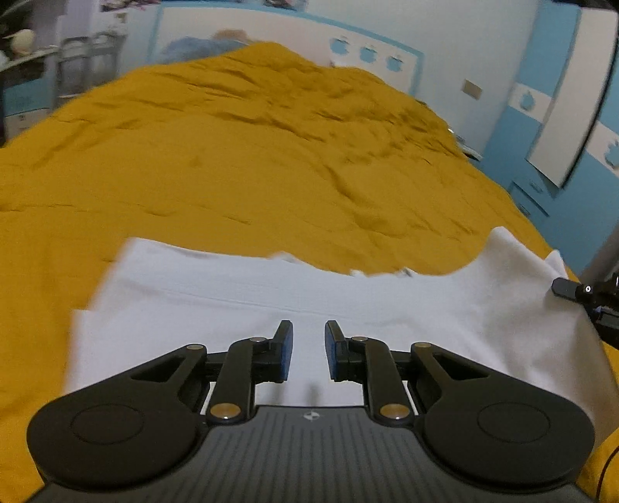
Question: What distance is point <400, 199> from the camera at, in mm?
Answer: 520 millimeters

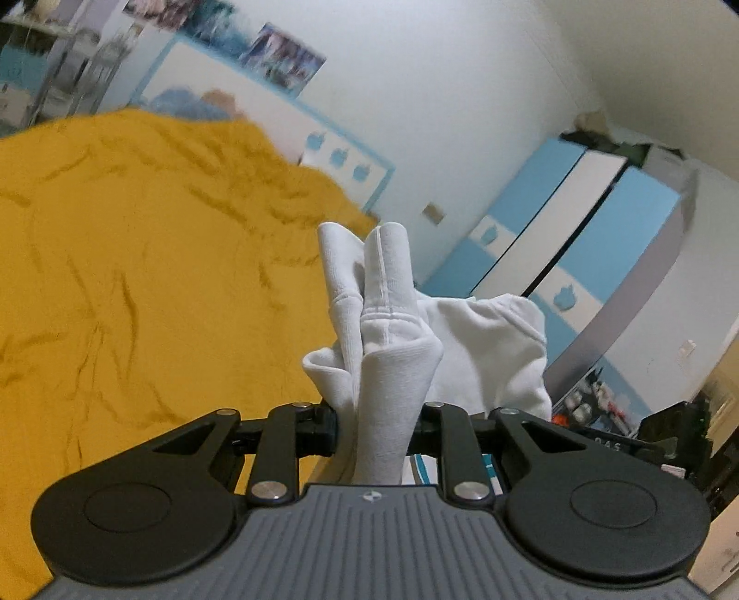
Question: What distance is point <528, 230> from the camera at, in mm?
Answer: 1972 millimeters

